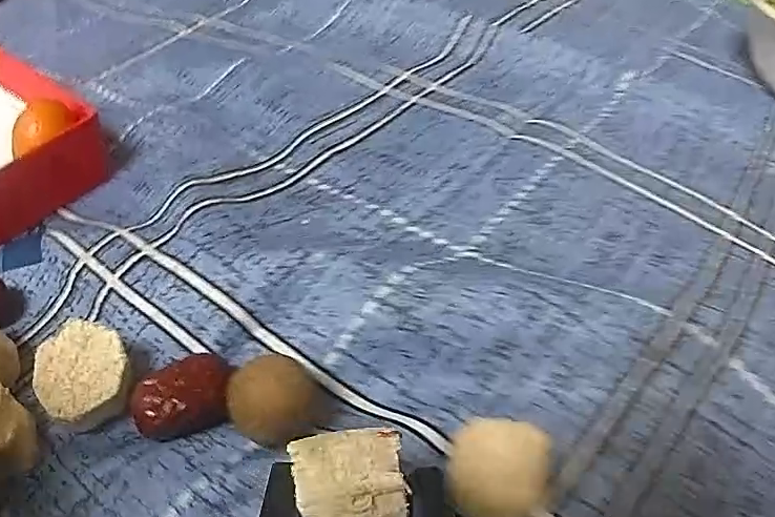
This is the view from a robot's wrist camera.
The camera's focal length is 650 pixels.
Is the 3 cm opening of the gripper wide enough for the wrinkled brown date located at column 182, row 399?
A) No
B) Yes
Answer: B
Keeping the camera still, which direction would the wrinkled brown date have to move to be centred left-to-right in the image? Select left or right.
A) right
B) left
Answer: A
